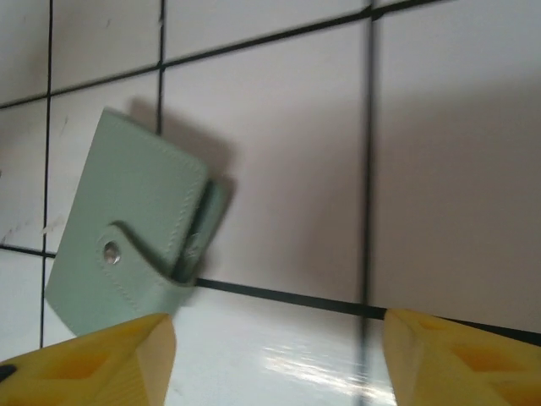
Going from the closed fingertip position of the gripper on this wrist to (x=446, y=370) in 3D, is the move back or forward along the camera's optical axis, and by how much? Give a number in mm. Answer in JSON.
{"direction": "back", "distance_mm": 32}

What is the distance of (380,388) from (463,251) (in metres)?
0.052

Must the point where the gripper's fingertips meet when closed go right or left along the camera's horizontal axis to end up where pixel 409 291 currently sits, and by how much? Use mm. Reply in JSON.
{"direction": "right", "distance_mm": 42}

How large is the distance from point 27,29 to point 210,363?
24.4 cm

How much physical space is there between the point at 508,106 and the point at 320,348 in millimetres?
96

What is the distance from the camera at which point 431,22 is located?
102mm

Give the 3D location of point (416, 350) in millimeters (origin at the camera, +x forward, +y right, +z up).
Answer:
(73, 32, -32)

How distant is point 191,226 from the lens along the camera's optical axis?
13.6cm

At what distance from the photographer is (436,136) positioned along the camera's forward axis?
0.101 metres

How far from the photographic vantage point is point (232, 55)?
13.9 cm

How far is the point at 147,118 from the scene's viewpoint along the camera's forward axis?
164 mm

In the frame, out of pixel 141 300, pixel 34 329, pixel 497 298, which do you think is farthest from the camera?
pixel 34 329

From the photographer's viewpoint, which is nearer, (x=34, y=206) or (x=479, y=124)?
(x=479, y=124)

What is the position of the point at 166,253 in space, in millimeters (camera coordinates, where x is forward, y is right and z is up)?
(134, -42, -19)

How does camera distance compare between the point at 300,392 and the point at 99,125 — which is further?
the point at 99,125

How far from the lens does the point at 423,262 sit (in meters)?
0.102

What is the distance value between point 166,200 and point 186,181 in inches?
0.48

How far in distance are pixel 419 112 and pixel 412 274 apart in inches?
2.00

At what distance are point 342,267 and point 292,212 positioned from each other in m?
0.027

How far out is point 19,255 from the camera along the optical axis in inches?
8.82

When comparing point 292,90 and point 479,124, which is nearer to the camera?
point 479,124

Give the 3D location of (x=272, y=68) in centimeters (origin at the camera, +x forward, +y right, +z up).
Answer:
(13.0, 0.1, 5.4)

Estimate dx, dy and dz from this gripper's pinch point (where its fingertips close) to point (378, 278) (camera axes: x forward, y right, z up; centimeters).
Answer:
(1.6, 3.3, 1.1)

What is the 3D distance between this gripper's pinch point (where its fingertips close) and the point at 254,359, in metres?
0.047

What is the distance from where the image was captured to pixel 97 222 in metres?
0.155

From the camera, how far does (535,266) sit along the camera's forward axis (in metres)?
0.089

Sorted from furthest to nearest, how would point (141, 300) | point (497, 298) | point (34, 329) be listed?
point (34, 329)
point (141, 300)
point (497, 298)
